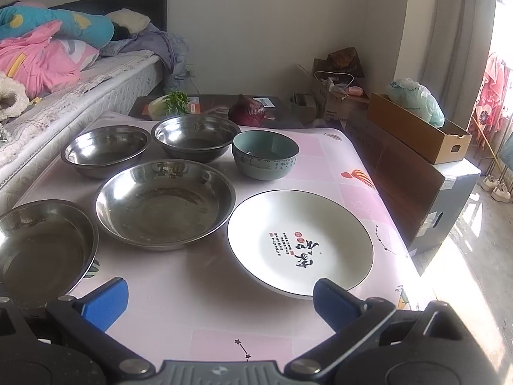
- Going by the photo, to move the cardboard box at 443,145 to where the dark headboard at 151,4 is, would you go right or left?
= left
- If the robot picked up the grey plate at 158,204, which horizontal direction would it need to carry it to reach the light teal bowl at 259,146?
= right
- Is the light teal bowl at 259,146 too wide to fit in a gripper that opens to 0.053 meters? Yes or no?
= Yes
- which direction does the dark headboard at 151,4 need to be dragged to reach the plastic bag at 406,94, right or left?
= right
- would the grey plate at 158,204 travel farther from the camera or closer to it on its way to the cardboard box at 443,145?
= farther
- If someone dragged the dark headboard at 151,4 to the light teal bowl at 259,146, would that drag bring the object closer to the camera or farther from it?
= closer
